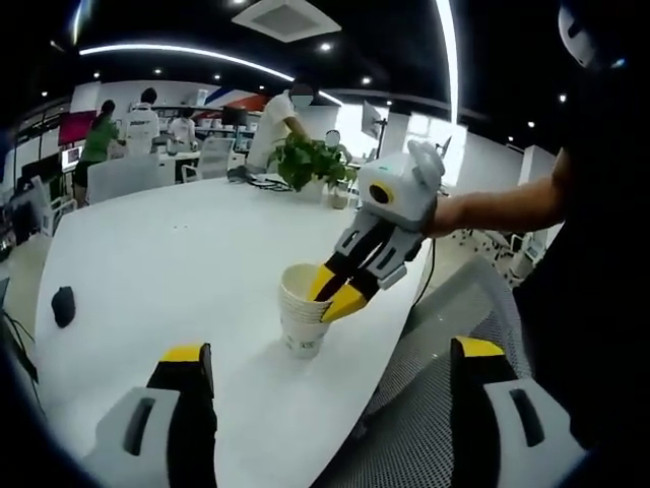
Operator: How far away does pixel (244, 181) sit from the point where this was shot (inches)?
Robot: 44.0 inches, roughly.
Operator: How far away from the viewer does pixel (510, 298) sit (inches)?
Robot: I'd estimate 7.7 inches.
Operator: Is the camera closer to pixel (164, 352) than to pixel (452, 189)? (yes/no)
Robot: Yes.
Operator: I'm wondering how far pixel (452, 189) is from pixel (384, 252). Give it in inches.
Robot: Just about 227.3 inches.
